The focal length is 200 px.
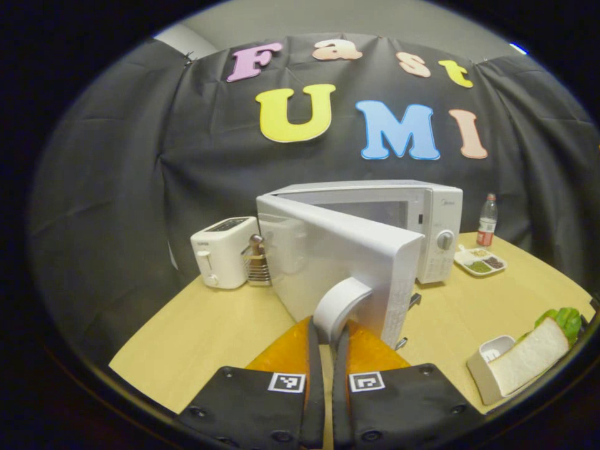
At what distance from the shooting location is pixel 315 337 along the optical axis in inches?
4.24

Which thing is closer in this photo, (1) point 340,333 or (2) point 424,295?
(1) point 340,333

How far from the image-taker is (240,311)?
42.5 centimetres

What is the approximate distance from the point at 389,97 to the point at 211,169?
0.876m

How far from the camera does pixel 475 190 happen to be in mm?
683

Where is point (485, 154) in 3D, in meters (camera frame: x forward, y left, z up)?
(0.627, -0.937, 0.430)

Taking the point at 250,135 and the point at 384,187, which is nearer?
the point at 384,187

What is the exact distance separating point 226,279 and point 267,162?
541 millimetres

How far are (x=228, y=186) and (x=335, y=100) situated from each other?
2.049 ft

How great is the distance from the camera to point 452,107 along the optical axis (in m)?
0.604

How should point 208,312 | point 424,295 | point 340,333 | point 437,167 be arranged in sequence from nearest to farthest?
point 340,333 → point 424,295 → point 208,312 → point 437,167

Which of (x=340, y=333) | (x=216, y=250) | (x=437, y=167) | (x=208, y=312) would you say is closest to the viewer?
(x=340, y=333)

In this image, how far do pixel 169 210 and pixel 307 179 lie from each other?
2.278ft

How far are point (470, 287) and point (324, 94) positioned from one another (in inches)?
37.66

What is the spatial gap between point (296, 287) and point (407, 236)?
0.191 meters

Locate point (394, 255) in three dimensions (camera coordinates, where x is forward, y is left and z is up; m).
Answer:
(0.098, -0.050, -0.019)

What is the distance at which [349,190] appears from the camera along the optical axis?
0.369 metres

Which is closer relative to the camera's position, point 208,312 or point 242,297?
point 208,312

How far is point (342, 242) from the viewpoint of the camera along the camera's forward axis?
0.453 ft

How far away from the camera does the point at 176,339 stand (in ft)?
0.993

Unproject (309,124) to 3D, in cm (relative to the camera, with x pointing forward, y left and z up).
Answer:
(73.3, -2.5, 47.5)

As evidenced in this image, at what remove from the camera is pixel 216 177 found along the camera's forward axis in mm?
811

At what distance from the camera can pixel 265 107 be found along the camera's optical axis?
733 millimetres
